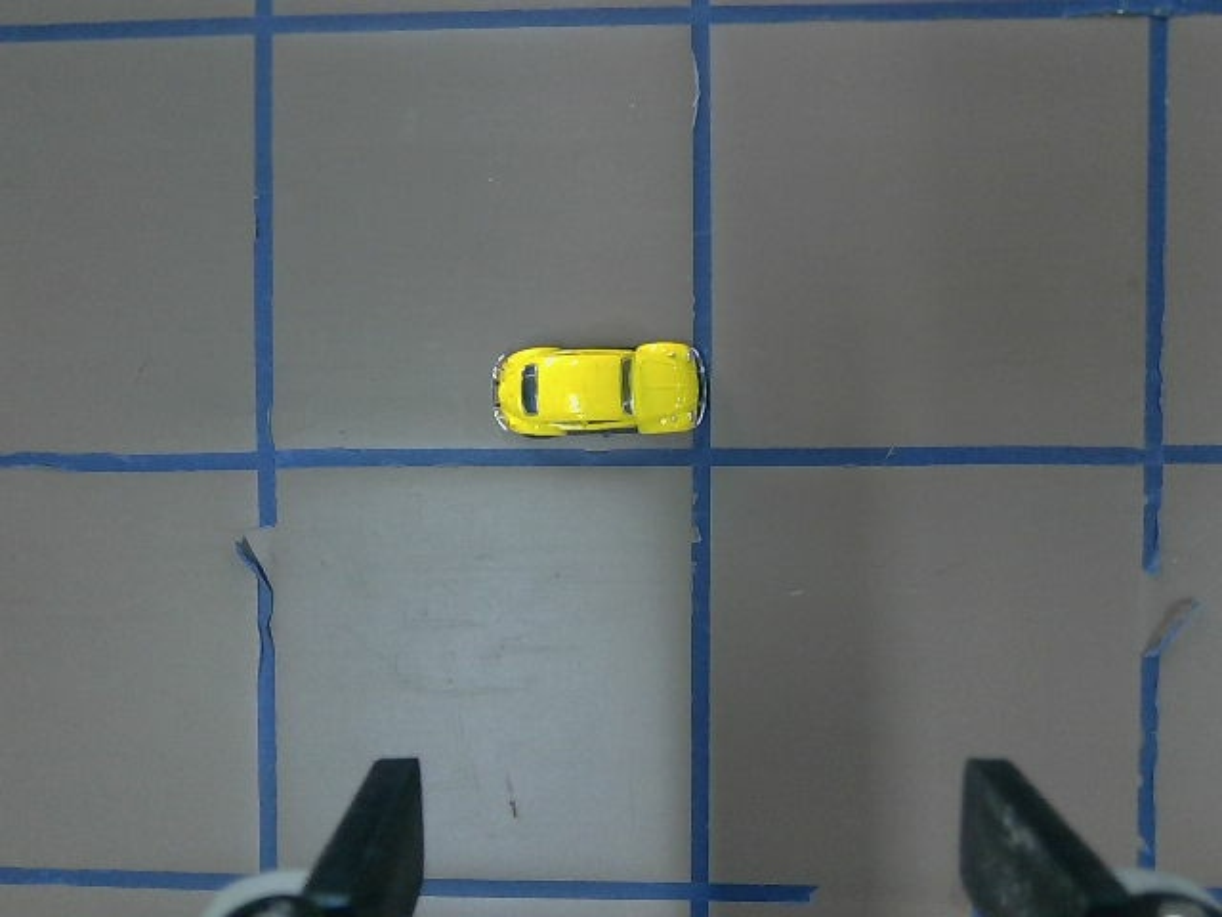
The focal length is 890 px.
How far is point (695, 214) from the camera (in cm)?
47.9
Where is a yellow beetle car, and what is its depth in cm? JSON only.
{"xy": [548, 390], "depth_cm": 44.7}
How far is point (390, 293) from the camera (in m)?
0.486
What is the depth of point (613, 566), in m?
0.485
